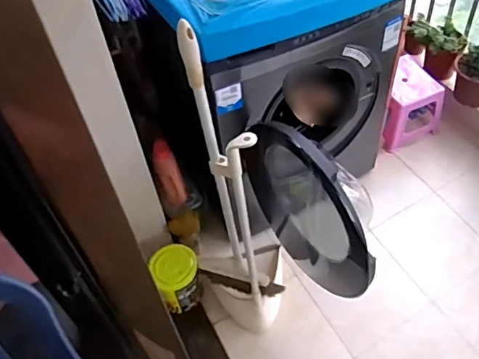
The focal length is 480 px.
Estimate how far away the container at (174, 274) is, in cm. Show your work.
Endpoints: (173, 243), (173, 313)
True span ≈ 20.2 cm
Span in the image = 313 − 243 = 70 px
Distance = focal length × true span / span in the image = 480 × 20.2 / 70 = 138.5 cm
